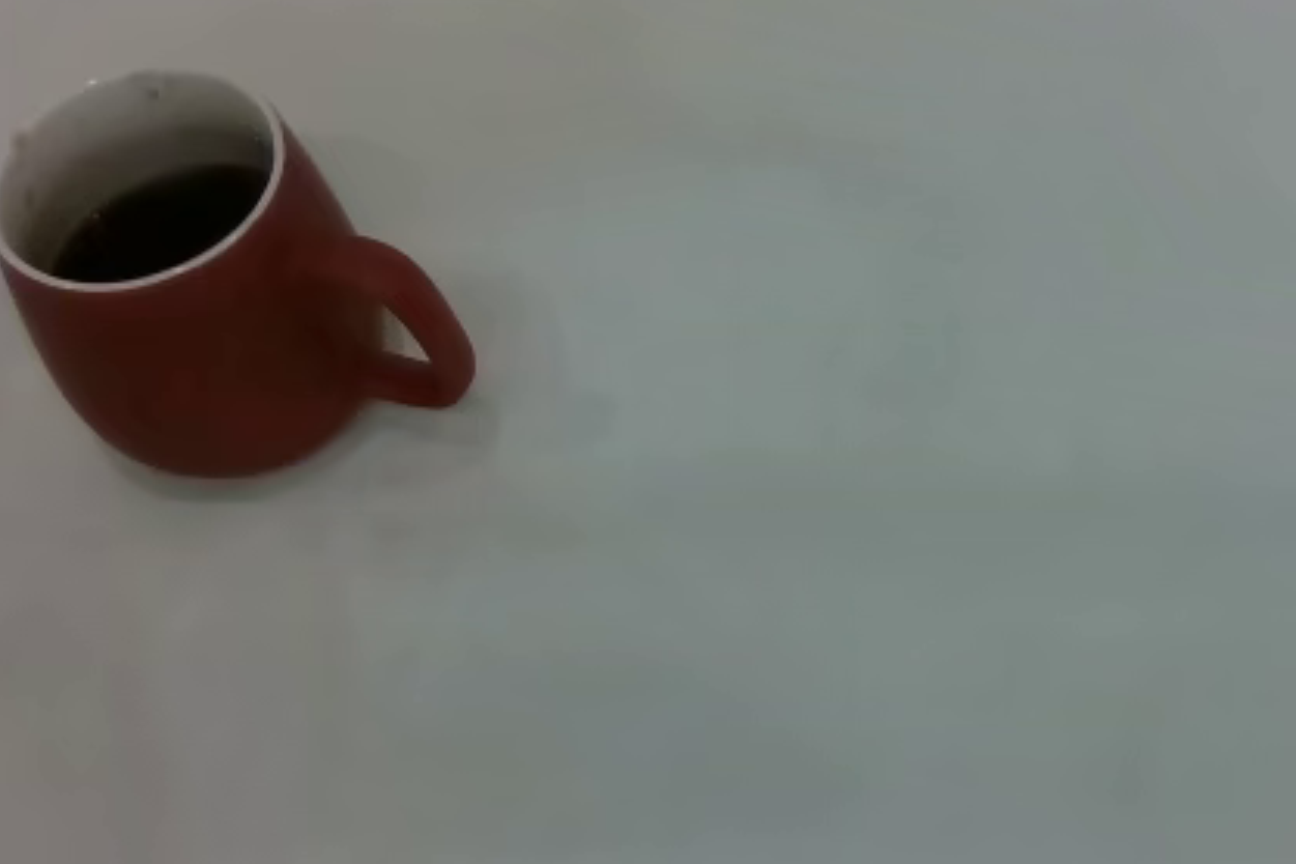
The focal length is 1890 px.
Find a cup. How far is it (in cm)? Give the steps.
Position in the image: (206, 334)
Edge pixels: (79, 415), (329, 181)
Size in pixels = √((329 − 79)² + (415 − 181)²) = 342 px
Actual size ≈ 9.7 cm
Distance from the camera = focal length × actual size ÷ size in pixels = 1890 × 9.7 ÷ 342 = 53.6 cm
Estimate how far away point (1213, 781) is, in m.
0.52
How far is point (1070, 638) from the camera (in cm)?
53.9
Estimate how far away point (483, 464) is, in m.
0.57
